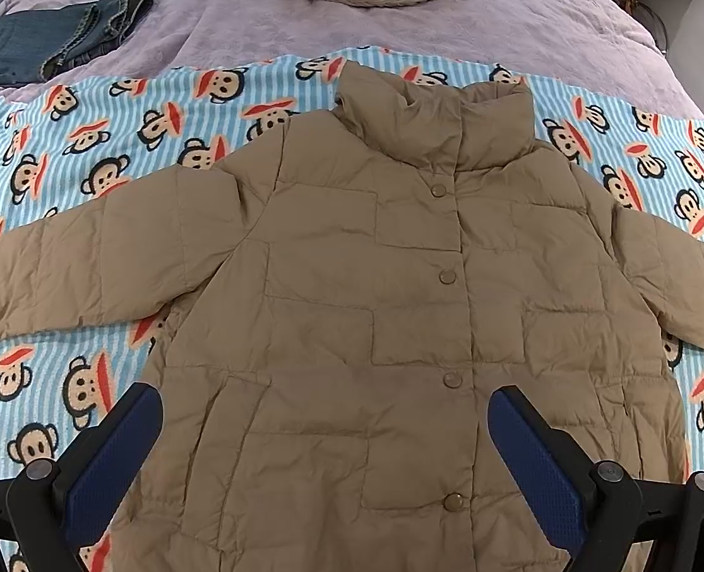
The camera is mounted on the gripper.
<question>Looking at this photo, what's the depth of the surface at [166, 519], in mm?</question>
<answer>approximately 259 mm</answer>
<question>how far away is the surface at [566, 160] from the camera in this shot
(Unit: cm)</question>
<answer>approximately 43.5 cm</answer>
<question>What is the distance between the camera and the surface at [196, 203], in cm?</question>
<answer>approximately 37.9 cm</answer>
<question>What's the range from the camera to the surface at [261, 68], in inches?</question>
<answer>approximately 19.2 in</answer>
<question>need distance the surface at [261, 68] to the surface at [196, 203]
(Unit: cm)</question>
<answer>approximately 25.4 cm</answer>
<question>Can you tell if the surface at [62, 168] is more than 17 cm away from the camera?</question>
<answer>yep</answer>
